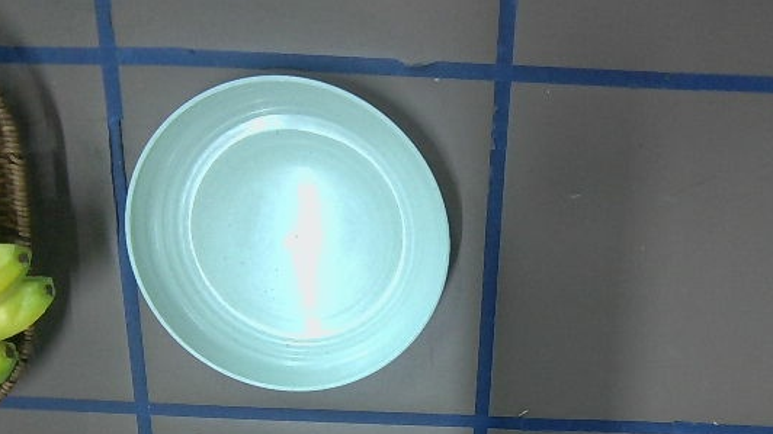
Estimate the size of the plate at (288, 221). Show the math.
True span ≈ 19.7 cm
Edge pixels: (150, 142), (423, 324)
Span in the image = √((423 − 150)² + (324 − 142)²) = 328 px
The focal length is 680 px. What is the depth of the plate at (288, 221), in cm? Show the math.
Distance from the camera = focal length × true span ÷ span in the image = 680 × 19.7 ÷ 328 = 40.8 cm
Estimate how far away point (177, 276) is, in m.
0.437
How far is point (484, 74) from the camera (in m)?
0.415
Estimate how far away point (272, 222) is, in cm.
43.6
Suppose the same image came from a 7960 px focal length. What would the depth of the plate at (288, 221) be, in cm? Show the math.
Distance from the camera = focal length × true span ÷ span in the image = 7960 × 19.7 ÷ 328 = 478.1 cm
